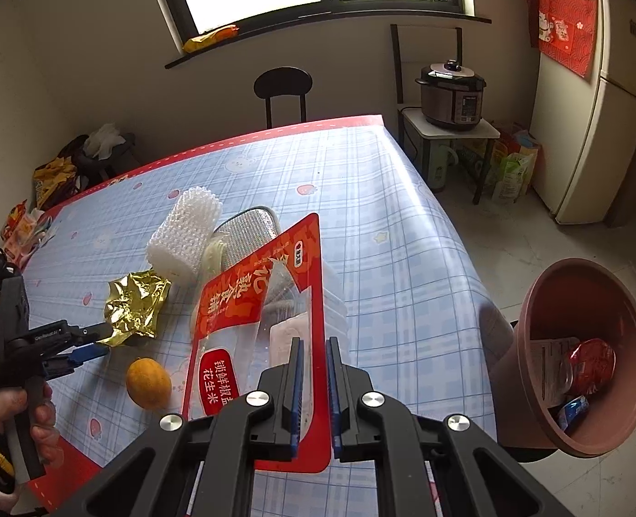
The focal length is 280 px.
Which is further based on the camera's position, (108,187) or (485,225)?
(485,225)

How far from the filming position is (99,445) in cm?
19.9

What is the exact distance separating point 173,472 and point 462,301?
0.217 meters

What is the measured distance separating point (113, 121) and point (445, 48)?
174.2 cm

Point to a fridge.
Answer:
[595, 106]

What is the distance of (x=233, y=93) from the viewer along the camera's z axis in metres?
1.137

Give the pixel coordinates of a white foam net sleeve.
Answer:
[185, 238]

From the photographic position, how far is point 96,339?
9.29 inches

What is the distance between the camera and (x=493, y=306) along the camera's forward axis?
0.693 feet

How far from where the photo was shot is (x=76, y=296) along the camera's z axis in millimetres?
367

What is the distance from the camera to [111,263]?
0.394 meters

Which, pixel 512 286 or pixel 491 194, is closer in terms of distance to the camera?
pixel 512 286

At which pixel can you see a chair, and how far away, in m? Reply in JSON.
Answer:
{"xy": [283, 90], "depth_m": 0.887}

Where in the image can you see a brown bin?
[587, 357]

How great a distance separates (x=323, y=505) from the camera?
15.3cm

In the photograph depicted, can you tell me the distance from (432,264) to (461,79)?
0.981m

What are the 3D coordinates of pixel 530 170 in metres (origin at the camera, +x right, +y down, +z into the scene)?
(1.122, -0.481, 1.119)

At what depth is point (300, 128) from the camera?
52.5 cm

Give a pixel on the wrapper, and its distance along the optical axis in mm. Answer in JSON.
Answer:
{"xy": [137, 304], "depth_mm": 303}

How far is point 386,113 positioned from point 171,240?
1349 mm

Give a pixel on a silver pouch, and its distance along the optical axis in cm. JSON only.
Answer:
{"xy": [250, 233], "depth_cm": 32.3}

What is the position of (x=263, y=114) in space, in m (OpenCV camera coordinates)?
(-0.267, -0.716, 1.251)
